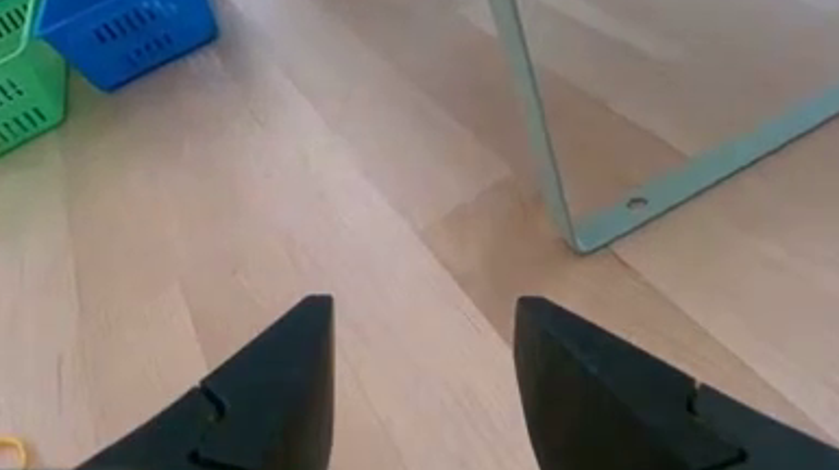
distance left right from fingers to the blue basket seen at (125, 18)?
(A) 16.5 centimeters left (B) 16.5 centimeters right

(A) 16.5 centimeters left

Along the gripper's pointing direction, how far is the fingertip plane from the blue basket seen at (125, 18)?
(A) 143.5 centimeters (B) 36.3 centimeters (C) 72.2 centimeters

(B) 36.3 centimeters

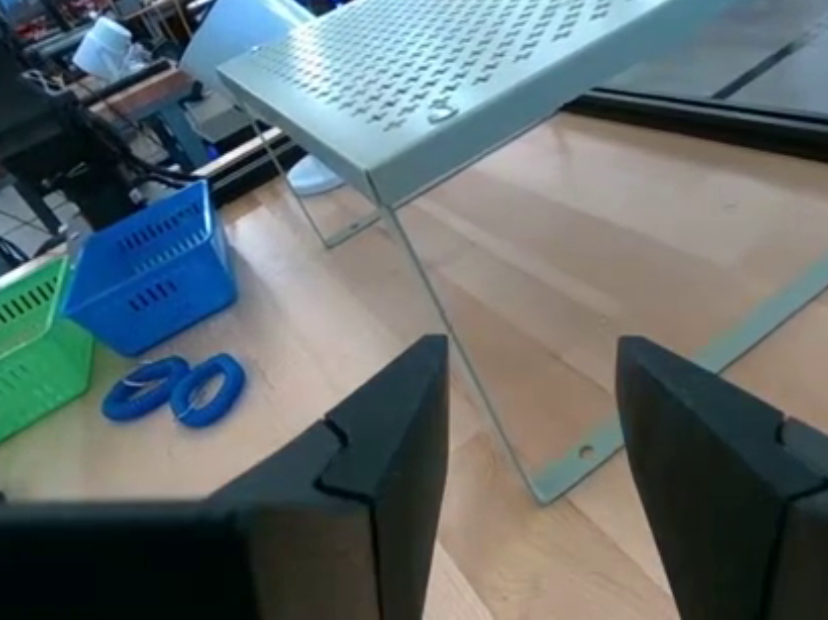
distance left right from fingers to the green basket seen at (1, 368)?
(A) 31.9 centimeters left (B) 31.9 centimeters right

(A) 31.9 centimeters left

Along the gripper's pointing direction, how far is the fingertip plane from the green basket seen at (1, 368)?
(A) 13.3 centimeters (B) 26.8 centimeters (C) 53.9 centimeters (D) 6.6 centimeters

(B) 26.8 centimeters

